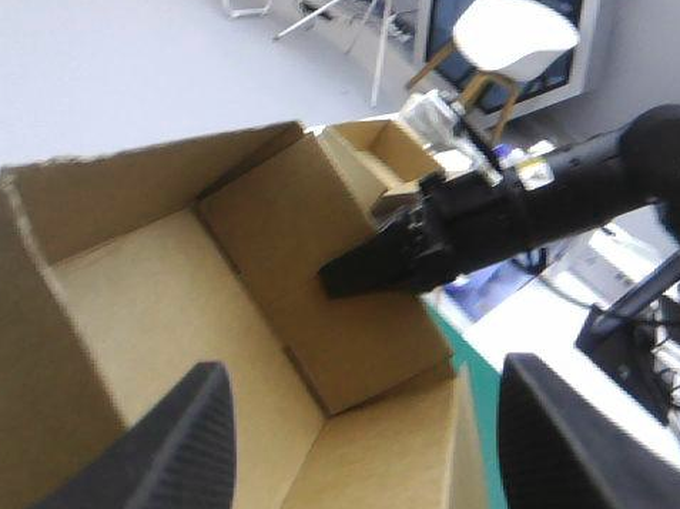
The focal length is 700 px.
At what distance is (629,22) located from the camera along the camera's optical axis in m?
3.277

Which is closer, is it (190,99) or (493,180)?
(493,180)

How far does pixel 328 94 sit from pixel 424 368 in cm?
280.6

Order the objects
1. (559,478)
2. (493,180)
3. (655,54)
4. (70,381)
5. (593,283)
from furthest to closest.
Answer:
(655,54) → (593,283) → (493,180) → (70,381) → (559,478)

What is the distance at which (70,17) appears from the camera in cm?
249.8

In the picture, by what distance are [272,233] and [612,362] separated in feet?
2.362

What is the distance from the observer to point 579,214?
0.432m

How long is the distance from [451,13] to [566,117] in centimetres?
89.1

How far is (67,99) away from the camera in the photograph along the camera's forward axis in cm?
215.9

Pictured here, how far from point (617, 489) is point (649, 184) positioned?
15.42 inches

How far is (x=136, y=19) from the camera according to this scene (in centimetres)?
274.0

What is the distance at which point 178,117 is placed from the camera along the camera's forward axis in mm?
2419

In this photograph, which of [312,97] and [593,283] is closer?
[593,283]

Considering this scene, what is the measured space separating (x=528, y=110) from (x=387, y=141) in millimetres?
2330

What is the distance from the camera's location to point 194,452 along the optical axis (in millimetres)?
97

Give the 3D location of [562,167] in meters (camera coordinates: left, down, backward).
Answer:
(-0.137, -0.054, -0.429)

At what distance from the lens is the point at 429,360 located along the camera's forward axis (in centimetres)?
52.4

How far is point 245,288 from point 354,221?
0.346 ft

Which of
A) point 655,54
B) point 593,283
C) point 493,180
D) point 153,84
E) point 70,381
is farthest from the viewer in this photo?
point 655,54

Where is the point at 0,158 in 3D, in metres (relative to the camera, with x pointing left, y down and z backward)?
(0.867, -0.246, -1.834)

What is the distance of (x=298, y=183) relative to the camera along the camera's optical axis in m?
0.531

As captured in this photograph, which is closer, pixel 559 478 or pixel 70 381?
pixel 559 478

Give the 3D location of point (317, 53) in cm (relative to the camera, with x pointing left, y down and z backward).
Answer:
(11.4, -100.9, -349.7)
